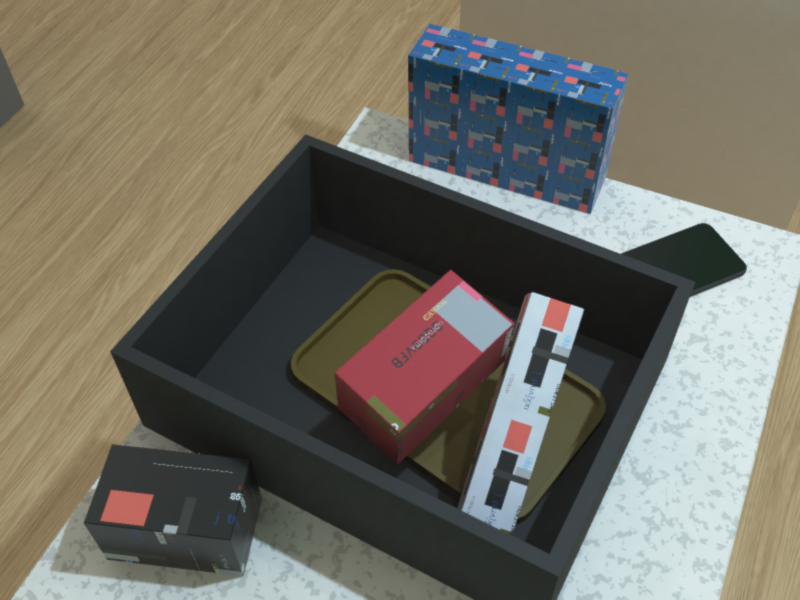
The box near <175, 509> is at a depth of 74.2 centimetres.
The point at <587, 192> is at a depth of 100.7 centimetres.
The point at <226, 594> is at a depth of 77.3 centimetres.
